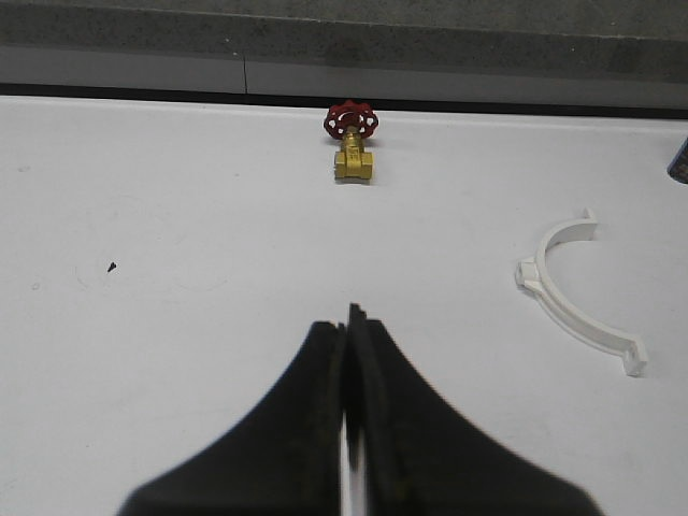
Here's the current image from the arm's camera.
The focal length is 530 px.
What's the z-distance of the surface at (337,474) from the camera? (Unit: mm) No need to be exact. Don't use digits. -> seventy-one millimetres
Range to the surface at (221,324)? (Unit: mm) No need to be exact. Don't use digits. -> three hundred seventy millimetres
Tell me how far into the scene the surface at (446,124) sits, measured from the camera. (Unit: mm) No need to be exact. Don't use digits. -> five hundred sixty-seven millimetres
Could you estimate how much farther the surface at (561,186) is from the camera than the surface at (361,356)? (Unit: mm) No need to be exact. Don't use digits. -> four hundred millimetres
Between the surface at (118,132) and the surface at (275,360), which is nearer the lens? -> the surface at (275,360)
